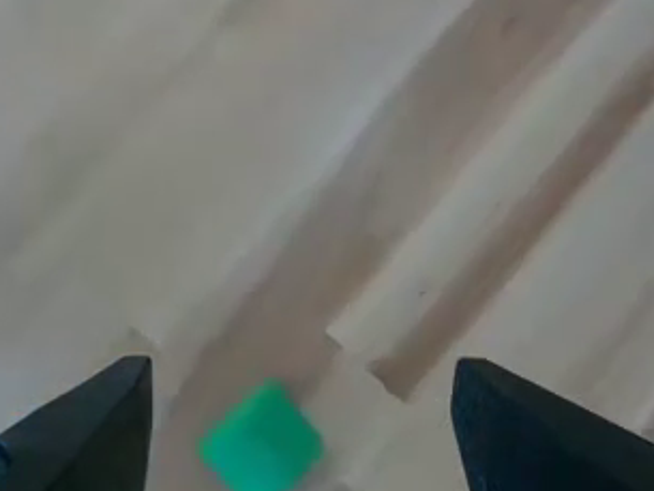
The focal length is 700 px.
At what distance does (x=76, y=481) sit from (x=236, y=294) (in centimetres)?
19.9

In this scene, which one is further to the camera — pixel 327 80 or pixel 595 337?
pixel 595 337

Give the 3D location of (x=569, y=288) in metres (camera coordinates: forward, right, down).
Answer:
(0.304, 0.101, 0.018)

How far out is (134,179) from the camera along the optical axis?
26.1 centimetres

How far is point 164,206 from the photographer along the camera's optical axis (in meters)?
0.263

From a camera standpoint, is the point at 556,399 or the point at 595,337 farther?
the point at 595,337

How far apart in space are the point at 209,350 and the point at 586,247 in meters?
0.165

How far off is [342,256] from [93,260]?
0.097 metres

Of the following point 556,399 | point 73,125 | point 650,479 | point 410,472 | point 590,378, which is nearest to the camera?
point 650,479

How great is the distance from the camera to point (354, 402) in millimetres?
276

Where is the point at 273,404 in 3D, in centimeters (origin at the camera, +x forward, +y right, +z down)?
(25.6, -2.0, 5.9)

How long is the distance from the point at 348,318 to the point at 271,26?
4.74 inches

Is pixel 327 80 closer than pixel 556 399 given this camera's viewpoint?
No

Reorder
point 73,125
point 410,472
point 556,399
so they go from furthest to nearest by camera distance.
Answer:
1. point 410,472
2. point 73,125
3. point 556,399

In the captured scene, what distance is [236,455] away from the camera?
0.809 ft

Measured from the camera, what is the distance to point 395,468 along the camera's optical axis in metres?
0.278

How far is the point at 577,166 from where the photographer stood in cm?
31.0

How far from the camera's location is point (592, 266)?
30.7cm

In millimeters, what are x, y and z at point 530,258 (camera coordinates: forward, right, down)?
(301, 84, 6)

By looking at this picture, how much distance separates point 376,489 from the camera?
0.275 m

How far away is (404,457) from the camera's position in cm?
27.9

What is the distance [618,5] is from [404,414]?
20.2 centimetres

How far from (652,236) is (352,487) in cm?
16.9
